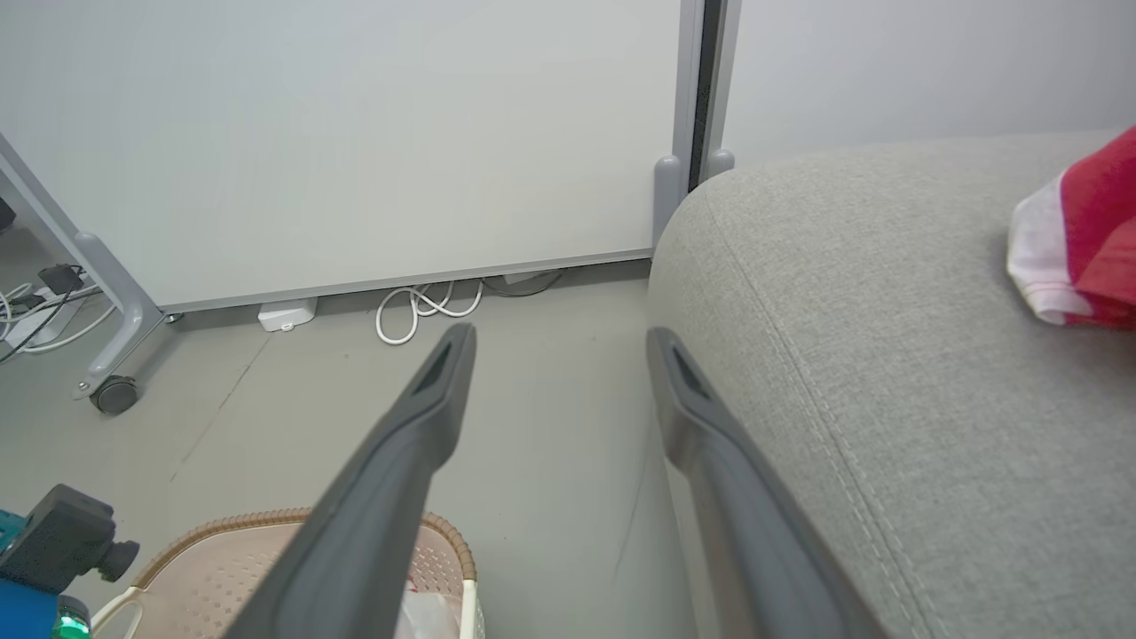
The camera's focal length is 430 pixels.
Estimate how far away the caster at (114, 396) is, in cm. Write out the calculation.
True size ≈ 6.8 cm
Endpoints: (100, 411), (132, 379)
Apparent size = √((132 - 100)² + (411 - 379)²) = 45 px
Distance from the camera = focal length × true size / apparent size = 430 × 6.8 / 45 = 65.0 cm
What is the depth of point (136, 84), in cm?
54.3
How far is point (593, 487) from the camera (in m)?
0.533
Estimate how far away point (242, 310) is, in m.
0.883
